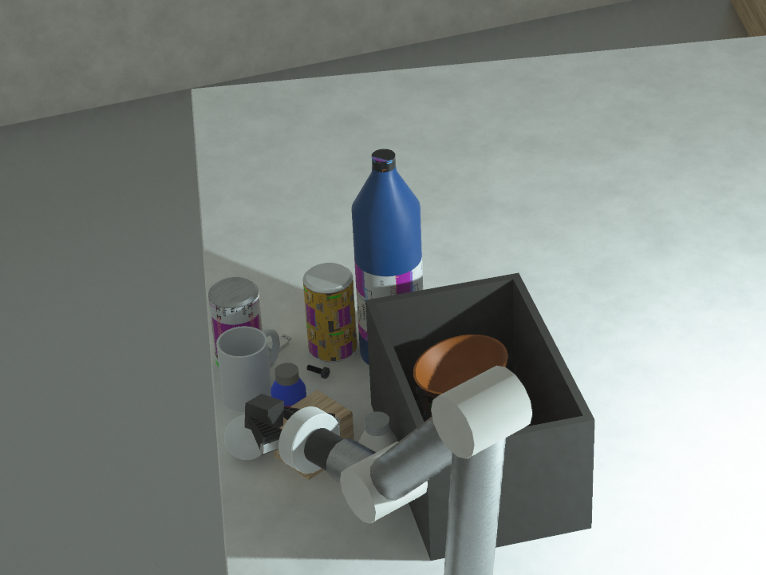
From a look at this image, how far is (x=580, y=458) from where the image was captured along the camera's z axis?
92.00 inches

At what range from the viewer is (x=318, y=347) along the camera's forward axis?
267.1 cm

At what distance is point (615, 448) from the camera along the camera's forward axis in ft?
8.275

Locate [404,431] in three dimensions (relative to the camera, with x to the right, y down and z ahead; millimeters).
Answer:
(25, 172, 2397)

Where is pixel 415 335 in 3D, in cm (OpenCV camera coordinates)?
(4.1, 6.0, 254.7)

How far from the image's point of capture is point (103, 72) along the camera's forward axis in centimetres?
485.8

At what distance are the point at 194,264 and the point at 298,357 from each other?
1.693 m

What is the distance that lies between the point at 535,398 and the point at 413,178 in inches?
23.95

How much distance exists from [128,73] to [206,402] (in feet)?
3.954

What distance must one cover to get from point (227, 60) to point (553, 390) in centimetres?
267.6

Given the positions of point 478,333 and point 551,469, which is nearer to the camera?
point 551,469

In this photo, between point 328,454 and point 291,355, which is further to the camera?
point 291,355

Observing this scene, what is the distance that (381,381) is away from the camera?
2.500 metres

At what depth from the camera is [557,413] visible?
2430 mm

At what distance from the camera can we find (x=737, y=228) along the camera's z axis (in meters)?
2.898

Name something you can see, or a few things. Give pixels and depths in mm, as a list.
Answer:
- ball [241, 440]: 2496 mm
- bolt [319, 370]: 2655 mm

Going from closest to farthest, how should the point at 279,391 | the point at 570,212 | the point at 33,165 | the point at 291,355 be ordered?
the point at 279,391 → the point at 291,355 → the point at 570,212 → the point at 33,165

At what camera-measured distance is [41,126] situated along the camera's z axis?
484.4 cm
